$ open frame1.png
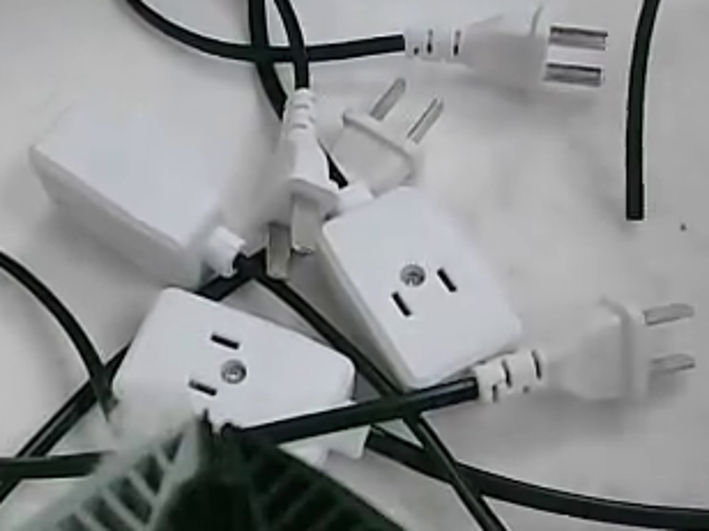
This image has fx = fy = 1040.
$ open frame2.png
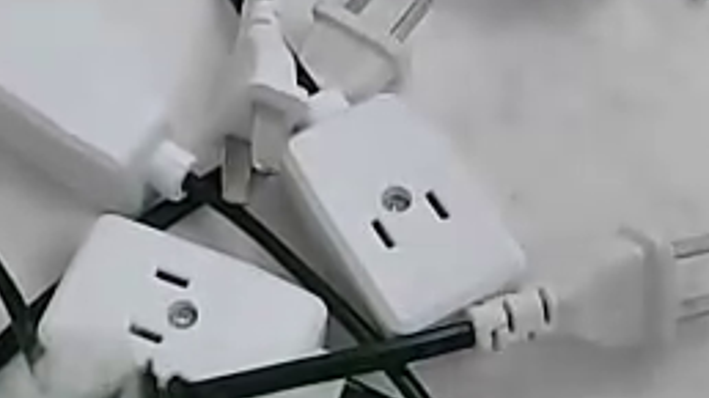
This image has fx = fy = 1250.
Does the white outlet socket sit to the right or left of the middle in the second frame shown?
Left.
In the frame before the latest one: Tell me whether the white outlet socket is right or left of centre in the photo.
Left.
